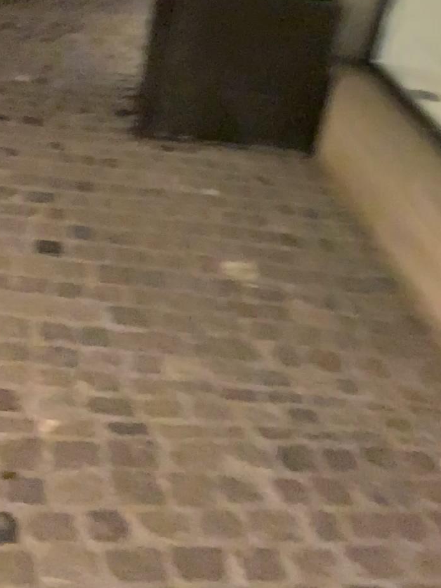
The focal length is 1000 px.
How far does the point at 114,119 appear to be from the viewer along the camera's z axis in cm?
369

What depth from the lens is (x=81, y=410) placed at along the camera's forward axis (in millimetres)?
2099

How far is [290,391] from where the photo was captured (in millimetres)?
2334

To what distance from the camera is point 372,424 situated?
7.49ft

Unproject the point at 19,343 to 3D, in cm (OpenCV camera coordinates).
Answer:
(-45, 11, 227)

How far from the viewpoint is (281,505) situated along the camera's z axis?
197cm

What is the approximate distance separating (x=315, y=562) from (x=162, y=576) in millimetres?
286

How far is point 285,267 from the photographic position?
2.91 m

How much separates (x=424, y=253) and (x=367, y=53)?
4.19ft

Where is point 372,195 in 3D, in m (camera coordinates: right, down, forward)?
(0.49, -0.32, 3.24)

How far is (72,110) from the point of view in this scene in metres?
3.68

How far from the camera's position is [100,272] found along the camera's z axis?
2.65 meters

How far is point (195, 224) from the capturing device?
304cm

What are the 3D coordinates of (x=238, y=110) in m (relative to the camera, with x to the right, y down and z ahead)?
(0.07, -0.67, 3.61)
